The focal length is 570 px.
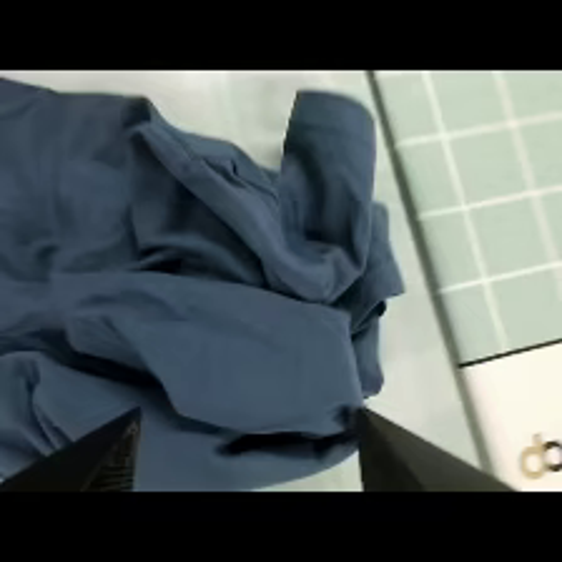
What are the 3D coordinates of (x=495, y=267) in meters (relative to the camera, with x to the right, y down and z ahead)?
(0.166, -0.030, 0.380)

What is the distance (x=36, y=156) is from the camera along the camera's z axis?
13.73 inches

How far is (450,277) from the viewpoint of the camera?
1.234 feet

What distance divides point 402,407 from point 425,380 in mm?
23

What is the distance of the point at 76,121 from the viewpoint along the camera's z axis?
35.2 centimetres

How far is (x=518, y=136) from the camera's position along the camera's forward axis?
0.389 m

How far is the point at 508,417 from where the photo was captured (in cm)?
37.0

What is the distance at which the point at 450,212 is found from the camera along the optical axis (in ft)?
1.249

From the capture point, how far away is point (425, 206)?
1.245ft

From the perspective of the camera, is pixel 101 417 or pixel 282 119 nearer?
pixel 101 417

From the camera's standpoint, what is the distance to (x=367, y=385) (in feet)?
1.118

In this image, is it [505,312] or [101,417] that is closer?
[101,417]

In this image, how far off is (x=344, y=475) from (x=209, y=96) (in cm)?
25.3

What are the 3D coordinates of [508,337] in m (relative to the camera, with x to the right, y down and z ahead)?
(0.172, 0.016, 0.376)

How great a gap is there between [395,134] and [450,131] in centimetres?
3.8

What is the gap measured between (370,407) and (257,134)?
18.8 centimetres

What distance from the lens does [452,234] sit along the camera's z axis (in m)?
0.379

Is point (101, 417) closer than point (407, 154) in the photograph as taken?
Yes

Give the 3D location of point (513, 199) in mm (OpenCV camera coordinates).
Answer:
(180, -76, 385)

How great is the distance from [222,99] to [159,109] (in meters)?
0.041

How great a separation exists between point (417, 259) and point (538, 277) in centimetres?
8.2
